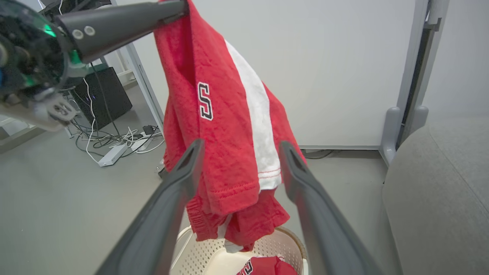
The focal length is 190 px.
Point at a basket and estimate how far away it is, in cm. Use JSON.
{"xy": [282, 244], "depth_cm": 44.3}
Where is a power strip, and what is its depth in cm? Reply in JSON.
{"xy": [115, 152], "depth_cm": 117.5}
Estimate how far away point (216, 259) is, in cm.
53.3
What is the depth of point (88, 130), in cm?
163.8
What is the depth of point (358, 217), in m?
0.571
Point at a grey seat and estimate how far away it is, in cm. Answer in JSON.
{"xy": [439, 199], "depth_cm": 26.6}
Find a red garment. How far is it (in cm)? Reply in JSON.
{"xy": [229, 125], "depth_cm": 13.6}
